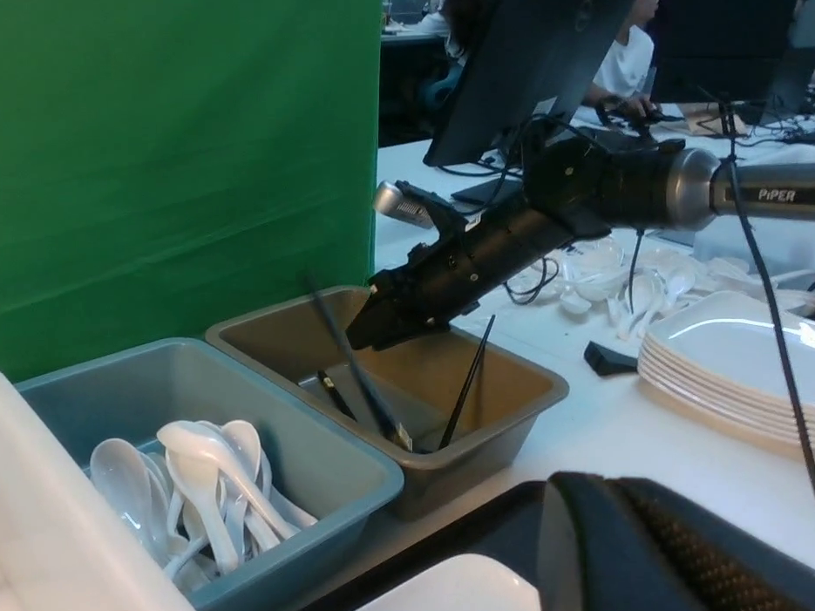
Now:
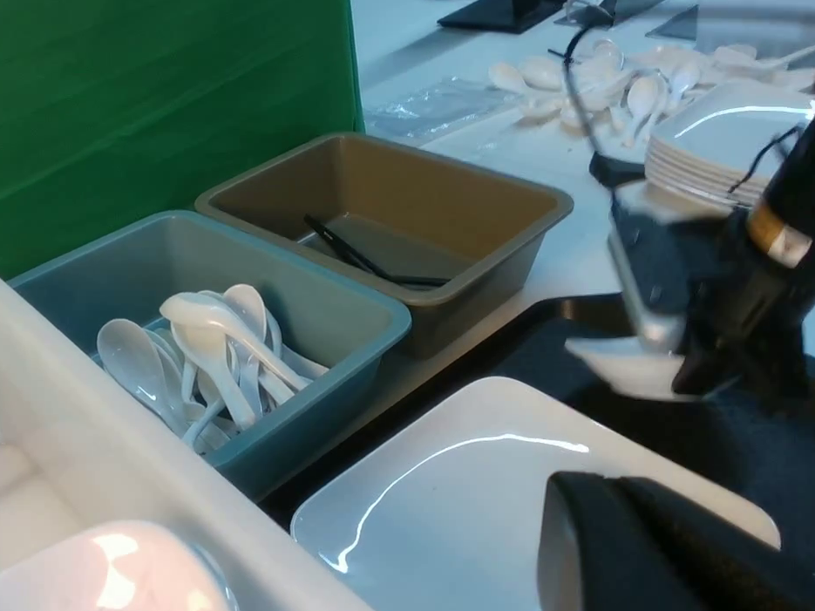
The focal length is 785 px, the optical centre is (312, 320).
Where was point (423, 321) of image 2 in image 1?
[414, 484]
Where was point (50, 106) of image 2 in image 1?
[88, 228]
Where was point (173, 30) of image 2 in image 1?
[214, 175]
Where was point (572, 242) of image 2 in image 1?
[562, 426]
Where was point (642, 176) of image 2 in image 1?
[635, 370]
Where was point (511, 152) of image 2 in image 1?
[511, 328]
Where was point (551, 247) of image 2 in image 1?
[543, 428]
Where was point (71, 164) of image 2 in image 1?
[97, 282]
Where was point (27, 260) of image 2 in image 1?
[37, 366]
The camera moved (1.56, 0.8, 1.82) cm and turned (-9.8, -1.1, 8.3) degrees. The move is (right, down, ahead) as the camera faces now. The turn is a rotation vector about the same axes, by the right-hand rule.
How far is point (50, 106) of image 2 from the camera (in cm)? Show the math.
Same point in image 1: (88, 228)
Lens distortion: small
With the camera's turn undone = (88, 228) rotated by (9.8, 1.1, -8.3) degrees = (76, 123)
Parallax in x = 76 - 50 = 26 px
Pixels from centre = 76 - 312 = -236 px
Depth = (focal length * move right - pixels from centre * move ahead) / parallax = (785 * 1.56 - (-236) * 1.82) / 26 = (1224.6 - (-429.52)) / 26 = 1654.12 / 26 = 63.6 cm
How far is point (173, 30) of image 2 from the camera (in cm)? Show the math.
Same point in image 1: (214, 175)
Lens distortion: small
With the camera's turn undone = (214, 175) rotated by (9.8, 1.1, -8.3) degrees = (194, 47)
Parallax in x = 194 - 173 = 21 px
Pixels from centre = 194 - 312 = -118 px
Depth = (focal length * move right - pixels from centre * move ahead) / parallax = (785 * 1.56 - (-118) * 1.82) / 21 = (1224.6 - (-214.76)) / 21 = 1439.36 / 21 = 68.5 cm
